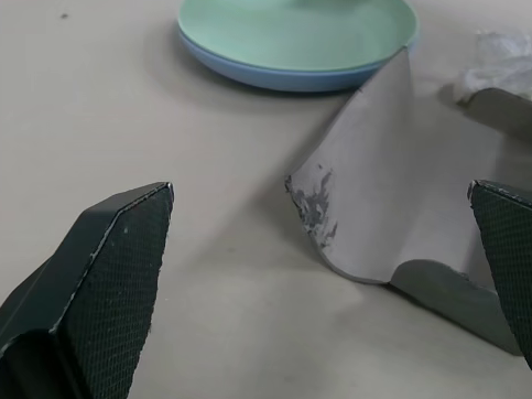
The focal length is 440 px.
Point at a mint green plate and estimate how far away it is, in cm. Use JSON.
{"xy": [280, 19], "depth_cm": 38.4}
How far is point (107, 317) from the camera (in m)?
0.067
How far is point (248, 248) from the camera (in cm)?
18.5
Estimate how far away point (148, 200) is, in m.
0.086
